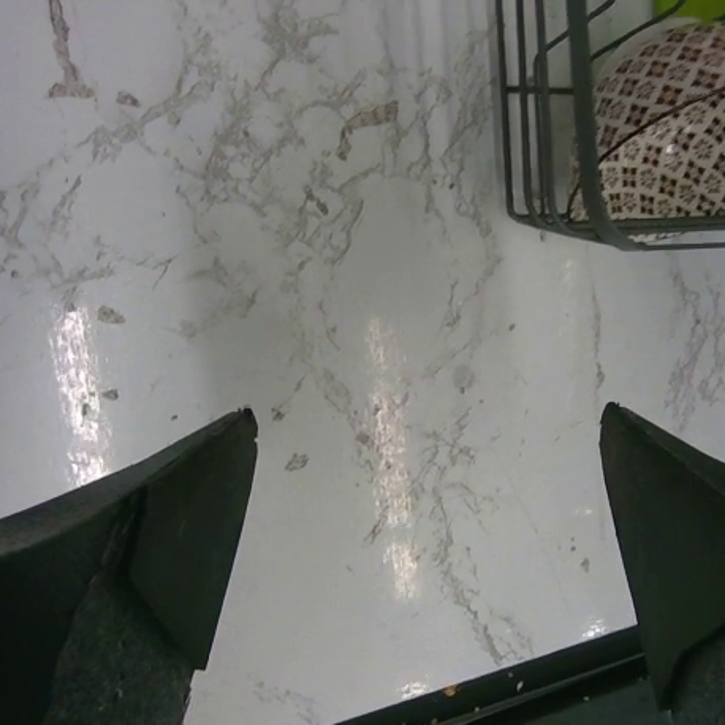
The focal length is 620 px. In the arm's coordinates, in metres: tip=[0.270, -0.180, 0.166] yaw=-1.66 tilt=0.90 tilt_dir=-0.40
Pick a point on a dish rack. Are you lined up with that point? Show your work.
Dish rack: at (545, 72)
Spot straight below the gripper: (312, 376)
Gap right in the image ≈ 0.114 m
Gap up in the image ≈ 0.150 m
Image right, in the arm's axes = (cos(yaw), sin(yaw)) = (cos(-1.66), sin(-1.66)) = (-0.089, -0.996)
Image up, in the arm's axes = (-sin(yaw), cos(yaw)) = (0.996, -0.089)
Move = gap right × image right + gap up × image up = 0.114 × (-0.089, -0.996) + 0.150 × (0.996, -0.089) = (0.139, -0.127) m
Goal = tip + move = (0.270, -0.180) + (0.139, -0.127) = (0.409, -0.307) m
Distance to move = √(0.139² + (-0.127)²) = 0.188 m
Lined up (within 0.02 m)? 0.188 ≥ 0.02, so no
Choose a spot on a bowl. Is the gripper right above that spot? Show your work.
Bowl: at (717, 111)
Spot straight below the gripper: (312, 376)
Gap right in the image ≈ 0.185 m
Gap up in the image ≈ 0.126 m
Image right, in the arm's axes = (cos(yaw), sin(yaw)) = (cos(-1.66), sin(-1.66)) = (-0.089, -0.996)
Image up, in the arm's axes = (-sin(yaw), cos(yaw)) = (0.996, -0.089)
Move = gap right × image right + gap up × image up = 0.185 × (-0.089, -0.996) + 0.126 × (0.996, -0.089) = (0.109, -0.195) m
Goal = tip + move = (0.270, -0.180) + (0.109, -0.195) = (0.379, -0.375) m
Distance to move = √(0.109² + (-0.195)²) = 0.223 m
Lined up (within 0.02 m)? 0.223 ≥ 0.02, so no
